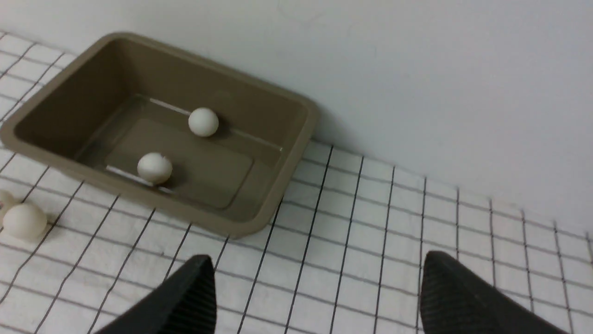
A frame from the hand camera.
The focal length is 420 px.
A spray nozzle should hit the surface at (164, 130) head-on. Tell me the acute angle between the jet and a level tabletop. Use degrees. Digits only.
90
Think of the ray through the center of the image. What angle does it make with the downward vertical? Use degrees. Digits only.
39
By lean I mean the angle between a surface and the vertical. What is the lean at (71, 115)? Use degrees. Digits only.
11
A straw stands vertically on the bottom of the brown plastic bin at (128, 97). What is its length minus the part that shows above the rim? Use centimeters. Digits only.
9
